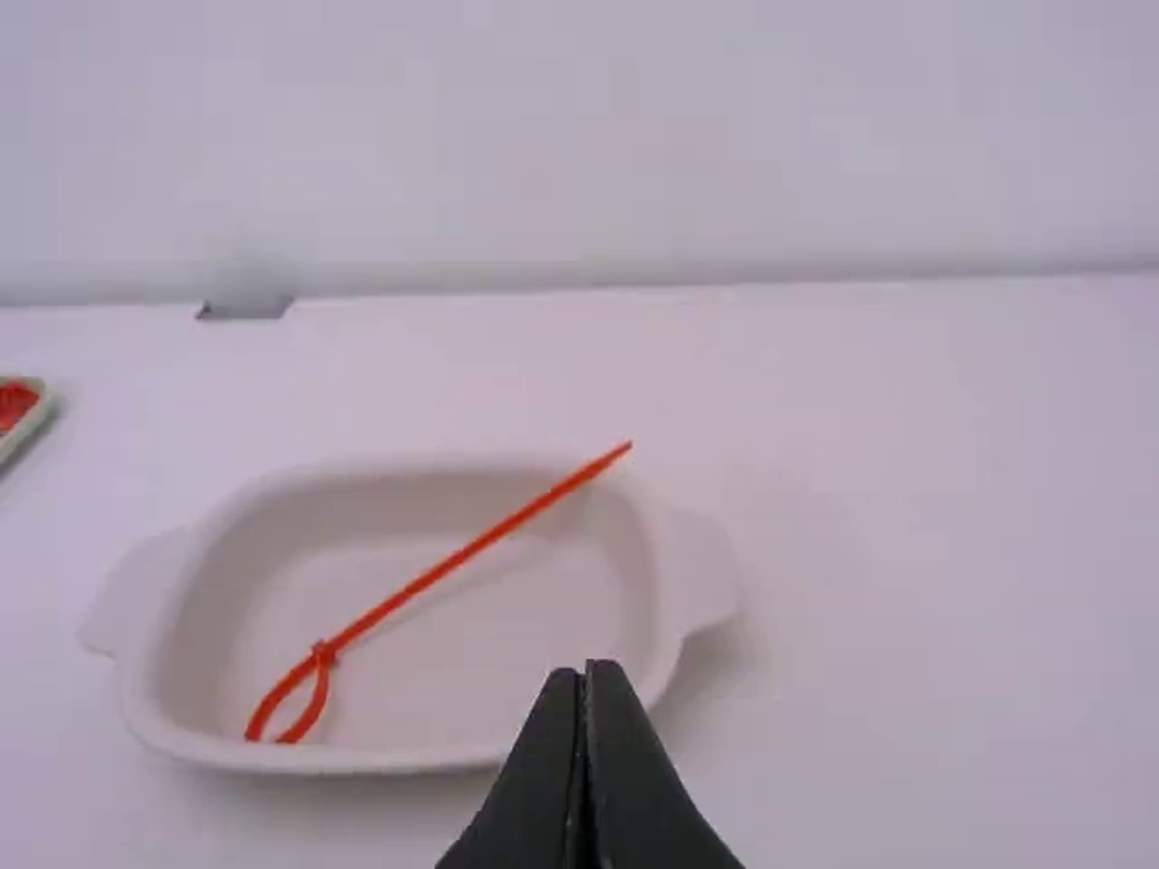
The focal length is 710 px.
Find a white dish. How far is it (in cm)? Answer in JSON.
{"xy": [214, 605], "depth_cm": 28.2}
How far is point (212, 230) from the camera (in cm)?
52.9
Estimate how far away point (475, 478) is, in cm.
32.6
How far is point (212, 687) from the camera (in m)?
0.265
